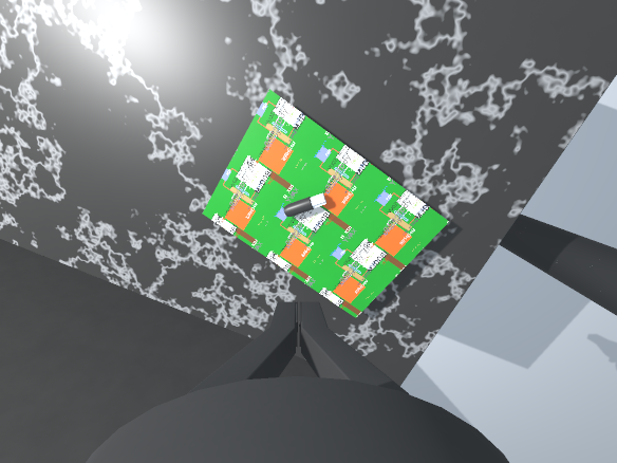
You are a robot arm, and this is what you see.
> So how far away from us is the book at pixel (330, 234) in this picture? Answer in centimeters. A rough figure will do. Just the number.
30
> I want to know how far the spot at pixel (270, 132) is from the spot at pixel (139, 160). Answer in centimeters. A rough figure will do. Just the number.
18
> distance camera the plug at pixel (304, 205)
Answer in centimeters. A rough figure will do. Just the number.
28
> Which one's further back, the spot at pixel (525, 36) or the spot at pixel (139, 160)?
spot at pixel (139, 160)
